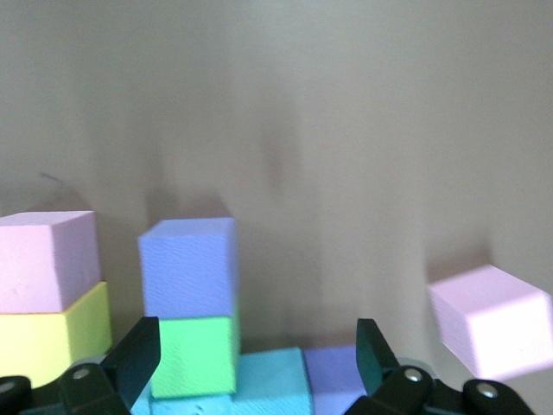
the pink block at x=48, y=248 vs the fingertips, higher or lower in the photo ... Higher.
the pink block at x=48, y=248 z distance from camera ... 223 millimeters.
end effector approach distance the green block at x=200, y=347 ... 68 millimeters.
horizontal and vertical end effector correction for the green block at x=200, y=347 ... 45 millimeters left, 40 millimeters down.
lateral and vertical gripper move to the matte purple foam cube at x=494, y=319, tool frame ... 173 millimeters right, 27 millimeters down.
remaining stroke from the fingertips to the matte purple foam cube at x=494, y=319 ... 85 millimeters.
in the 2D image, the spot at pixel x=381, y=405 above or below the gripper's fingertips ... Below.
